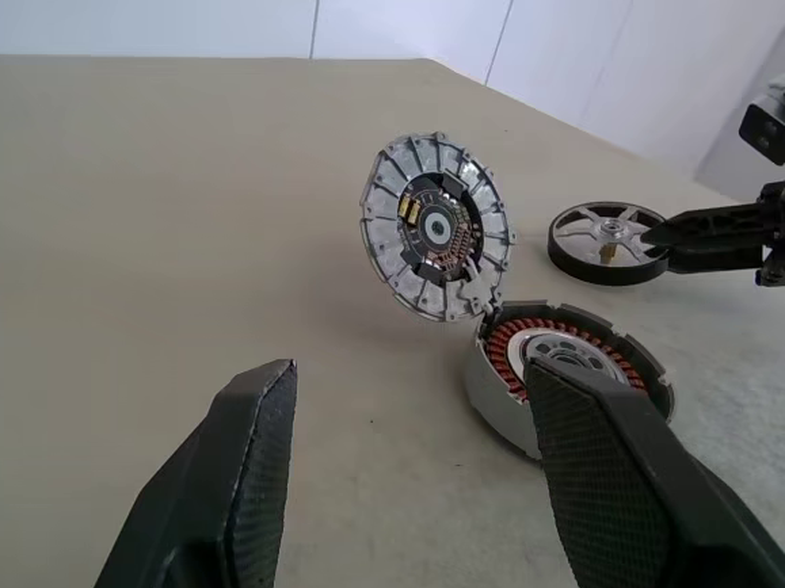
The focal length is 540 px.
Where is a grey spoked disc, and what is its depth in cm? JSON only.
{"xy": [593, 243], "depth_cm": 36.7}
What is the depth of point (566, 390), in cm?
8.7
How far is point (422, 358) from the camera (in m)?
0.274
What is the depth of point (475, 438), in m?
0.238
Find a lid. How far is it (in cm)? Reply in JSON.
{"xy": [439, 237], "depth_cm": 24.9}
